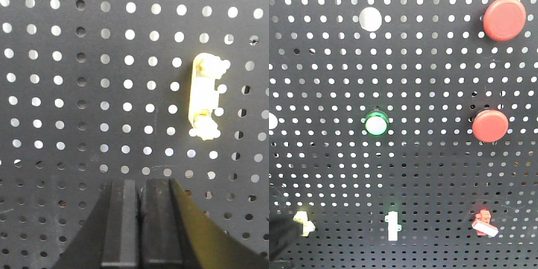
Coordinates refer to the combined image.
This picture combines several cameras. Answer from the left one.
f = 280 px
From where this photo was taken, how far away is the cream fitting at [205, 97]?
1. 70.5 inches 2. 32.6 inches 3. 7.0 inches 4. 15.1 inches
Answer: 3
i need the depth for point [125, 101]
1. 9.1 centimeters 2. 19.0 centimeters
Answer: 2
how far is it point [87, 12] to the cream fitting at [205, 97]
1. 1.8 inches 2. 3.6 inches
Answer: 2
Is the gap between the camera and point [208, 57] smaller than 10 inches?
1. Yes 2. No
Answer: 1
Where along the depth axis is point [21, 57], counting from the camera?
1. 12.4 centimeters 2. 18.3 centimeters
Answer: 2
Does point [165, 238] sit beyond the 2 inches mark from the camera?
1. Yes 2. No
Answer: 1
